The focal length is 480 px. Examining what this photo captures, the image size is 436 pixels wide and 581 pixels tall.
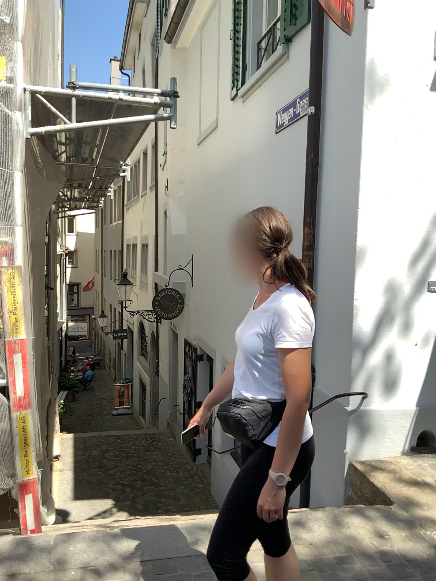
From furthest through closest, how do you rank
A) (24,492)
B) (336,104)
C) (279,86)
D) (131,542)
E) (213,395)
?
(279,86), (336,104), (24,492), (131,542), (213,395)

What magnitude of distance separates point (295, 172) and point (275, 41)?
51.4 inches

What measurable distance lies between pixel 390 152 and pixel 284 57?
1687 millimetres

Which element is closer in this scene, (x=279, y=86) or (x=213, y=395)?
(x=213, y=395)

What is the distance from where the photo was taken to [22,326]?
333 cm

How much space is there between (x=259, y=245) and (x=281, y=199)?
2988 millimetres

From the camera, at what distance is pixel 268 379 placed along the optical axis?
152cm

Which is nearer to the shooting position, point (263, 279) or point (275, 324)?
point (275, 324)

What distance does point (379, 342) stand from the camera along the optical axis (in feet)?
11.3

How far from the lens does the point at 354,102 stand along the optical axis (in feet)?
11.1

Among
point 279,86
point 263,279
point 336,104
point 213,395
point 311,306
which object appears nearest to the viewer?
point 311,306

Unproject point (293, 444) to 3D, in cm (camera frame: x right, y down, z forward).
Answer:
(22, 47, 147)

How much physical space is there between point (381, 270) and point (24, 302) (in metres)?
2.49

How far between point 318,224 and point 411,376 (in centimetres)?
133

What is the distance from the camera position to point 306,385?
4.70 feet

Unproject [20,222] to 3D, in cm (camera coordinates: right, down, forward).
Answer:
(-137, -46, 333)

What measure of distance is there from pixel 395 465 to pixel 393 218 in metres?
1.72

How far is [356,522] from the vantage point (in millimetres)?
2662

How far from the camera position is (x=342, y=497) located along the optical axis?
3.51 meters

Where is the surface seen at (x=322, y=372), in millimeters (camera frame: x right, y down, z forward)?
(820, 661, 3836)

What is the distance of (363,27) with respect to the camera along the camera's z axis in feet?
10.7

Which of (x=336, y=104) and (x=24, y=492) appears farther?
(x=336, y=104)

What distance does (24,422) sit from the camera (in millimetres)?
3381
